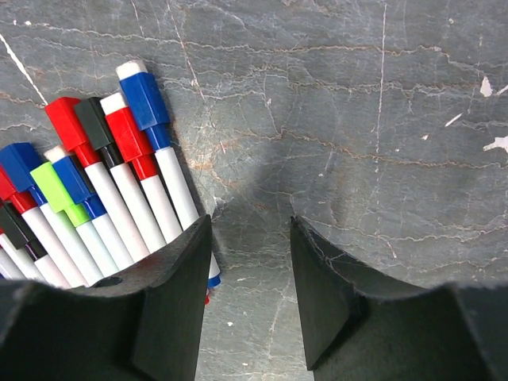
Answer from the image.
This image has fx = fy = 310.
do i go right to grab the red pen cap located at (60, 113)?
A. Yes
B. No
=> B
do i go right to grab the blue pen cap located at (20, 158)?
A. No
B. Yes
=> A
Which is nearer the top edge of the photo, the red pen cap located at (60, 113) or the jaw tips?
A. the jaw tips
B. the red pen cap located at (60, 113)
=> B
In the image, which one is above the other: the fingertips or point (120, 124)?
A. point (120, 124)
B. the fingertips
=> A
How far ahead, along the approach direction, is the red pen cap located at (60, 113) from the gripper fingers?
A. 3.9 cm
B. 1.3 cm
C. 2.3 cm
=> A
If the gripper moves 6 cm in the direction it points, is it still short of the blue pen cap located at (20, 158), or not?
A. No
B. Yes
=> A
